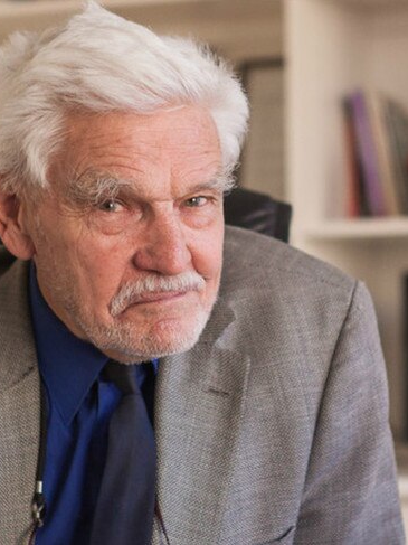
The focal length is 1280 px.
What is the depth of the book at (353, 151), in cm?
265.2
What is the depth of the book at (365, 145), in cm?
262.9
